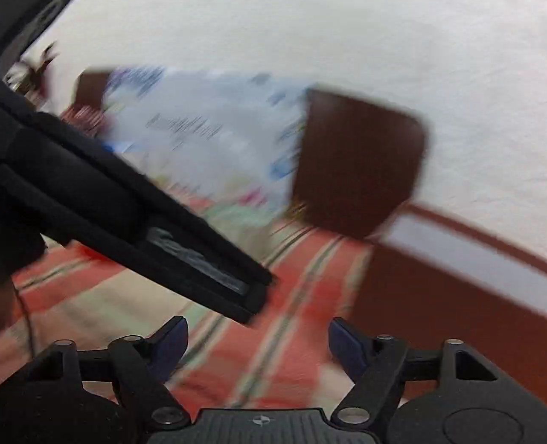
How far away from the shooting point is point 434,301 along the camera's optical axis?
15.8 centimetres

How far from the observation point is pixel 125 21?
2.055 feet

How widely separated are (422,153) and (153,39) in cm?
61.9

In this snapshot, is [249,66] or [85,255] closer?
[85,255]

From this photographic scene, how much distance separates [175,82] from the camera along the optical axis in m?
0.59

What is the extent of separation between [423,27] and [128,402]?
619mm

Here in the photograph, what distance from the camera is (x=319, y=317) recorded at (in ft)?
0.93

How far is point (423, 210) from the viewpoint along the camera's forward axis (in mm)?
319

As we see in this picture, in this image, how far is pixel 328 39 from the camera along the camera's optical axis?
499mm

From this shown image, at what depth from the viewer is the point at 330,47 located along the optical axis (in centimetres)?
50.2

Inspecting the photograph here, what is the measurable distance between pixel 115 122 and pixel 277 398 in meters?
0.69

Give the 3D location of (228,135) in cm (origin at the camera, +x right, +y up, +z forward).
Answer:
(-8.1, 16.1, 56.9)

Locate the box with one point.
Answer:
[472, 288]

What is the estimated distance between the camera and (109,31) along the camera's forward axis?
64.7cm

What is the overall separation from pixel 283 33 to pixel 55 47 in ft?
2.54

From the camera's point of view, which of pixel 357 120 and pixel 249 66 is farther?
pixel 249 66

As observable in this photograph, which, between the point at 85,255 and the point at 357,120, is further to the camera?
the point at 357,120

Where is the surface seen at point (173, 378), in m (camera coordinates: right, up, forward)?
(-0.063, -0.098, 0.175)
